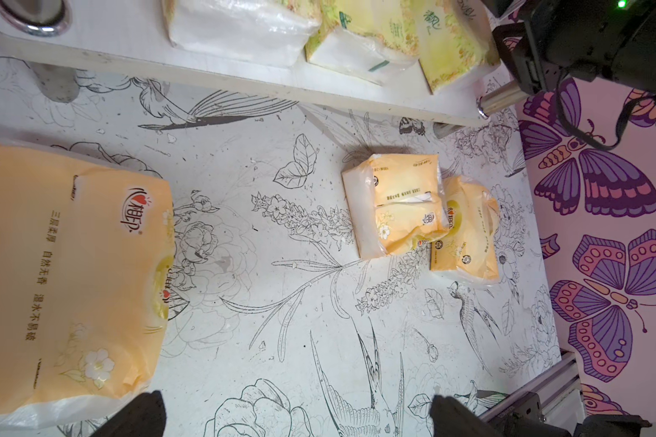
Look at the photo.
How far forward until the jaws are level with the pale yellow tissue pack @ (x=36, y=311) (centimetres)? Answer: ~5.2 cm
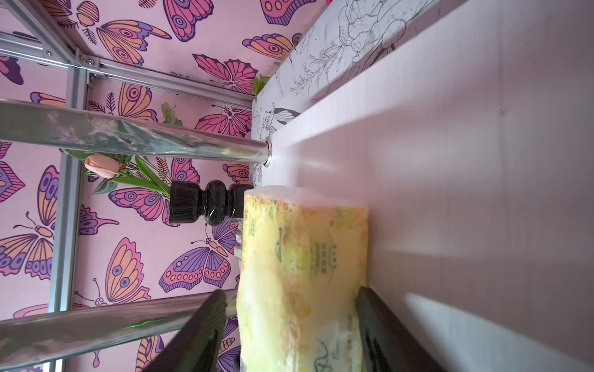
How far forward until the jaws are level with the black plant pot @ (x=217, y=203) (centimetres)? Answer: ~34.8 cm
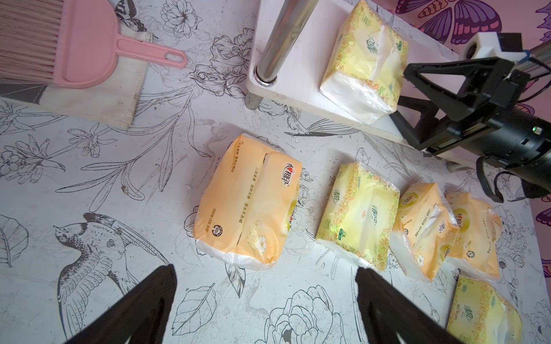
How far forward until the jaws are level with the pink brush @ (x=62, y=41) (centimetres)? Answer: ~19.0 cm
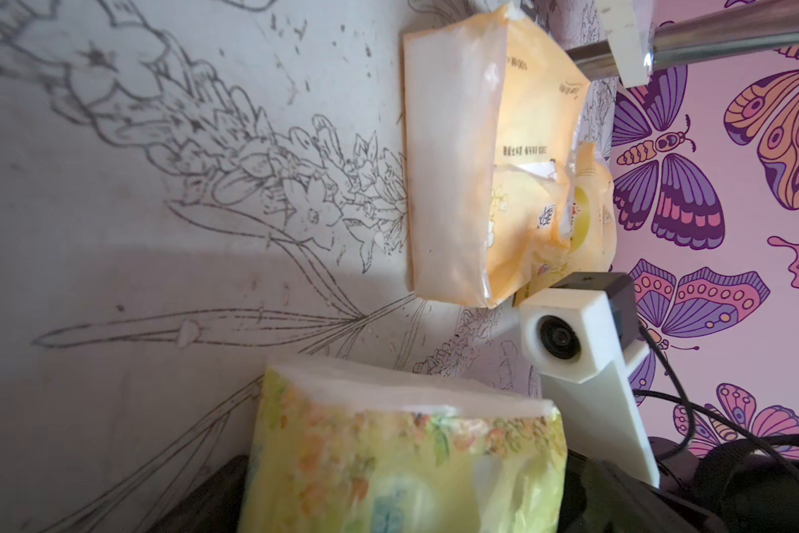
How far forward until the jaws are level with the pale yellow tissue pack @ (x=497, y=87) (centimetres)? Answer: ~6.3 cm
